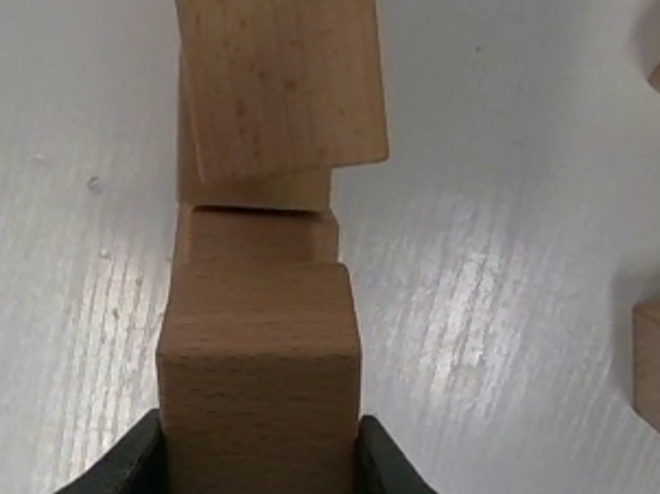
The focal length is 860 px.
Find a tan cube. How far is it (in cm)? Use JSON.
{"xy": [280, 49], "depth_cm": 13.0}
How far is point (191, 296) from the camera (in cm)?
14.2
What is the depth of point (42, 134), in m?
0.203
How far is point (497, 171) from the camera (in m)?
0.209
